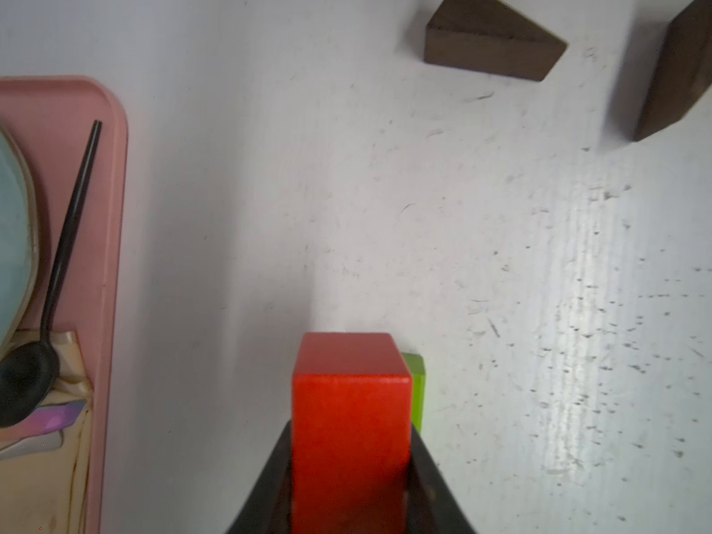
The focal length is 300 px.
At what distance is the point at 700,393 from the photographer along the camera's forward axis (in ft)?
0.509

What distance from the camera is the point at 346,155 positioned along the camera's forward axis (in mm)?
183

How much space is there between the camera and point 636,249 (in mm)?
158

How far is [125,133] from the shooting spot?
0.206 meters

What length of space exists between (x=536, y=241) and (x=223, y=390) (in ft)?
0.691

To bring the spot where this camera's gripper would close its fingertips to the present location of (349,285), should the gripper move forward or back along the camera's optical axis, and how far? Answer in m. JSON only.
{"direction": "forward", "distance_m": 0.088}

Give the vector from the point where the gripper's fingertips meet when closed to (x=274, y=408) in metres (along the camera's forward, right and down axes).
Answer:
(0.098, -0.050, 0.037)

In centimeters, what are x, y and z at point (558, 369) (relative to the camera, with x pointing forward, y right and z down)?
(16.6, 10.9, 5.2)

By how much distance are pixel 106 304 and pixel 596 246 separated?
0.304 metres

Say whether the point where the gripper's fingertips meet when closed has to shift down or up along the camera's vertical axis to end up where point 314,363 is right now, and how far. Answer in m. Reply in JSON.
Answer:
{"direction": "up", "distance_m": 0.025}

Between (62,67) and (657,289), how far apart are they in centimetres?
40.9

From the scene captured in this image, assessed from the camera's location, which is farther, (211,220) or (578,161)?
(211,220)

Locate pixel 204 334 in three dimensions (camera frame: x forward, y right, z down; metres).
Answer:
(0.202, -0.103, 0.043)

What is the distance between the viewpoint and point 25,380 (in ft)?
0.676

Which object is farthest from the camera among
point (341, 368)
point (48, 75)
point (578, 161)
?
point (48, 75)

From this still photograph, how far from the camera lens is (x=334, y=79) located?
18.3 cm

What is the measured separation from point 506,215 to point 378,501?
0.477 feet

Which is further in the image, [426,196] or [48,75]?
[48,75]

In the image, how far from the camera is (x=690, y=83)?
13.0 centimetres

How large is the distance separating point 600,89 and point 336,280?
17.2 centimetres

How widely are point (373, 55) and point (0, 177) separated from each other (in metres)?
0.275

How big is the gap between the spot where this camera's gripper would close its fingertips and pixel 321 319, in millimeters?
95

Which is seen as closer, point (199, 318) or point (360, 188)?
point (360, 188)

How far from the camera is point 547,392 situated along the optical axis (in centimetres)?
16.7

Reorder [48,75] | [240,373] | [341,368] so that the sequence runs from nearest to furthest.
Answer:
[341,368]
[240,373]
[48,75]

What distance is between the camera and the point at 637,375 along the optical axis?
0.160m

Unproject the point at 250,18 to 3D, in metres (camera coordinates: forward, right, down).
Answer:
(0.191, -0.069, -0.152)
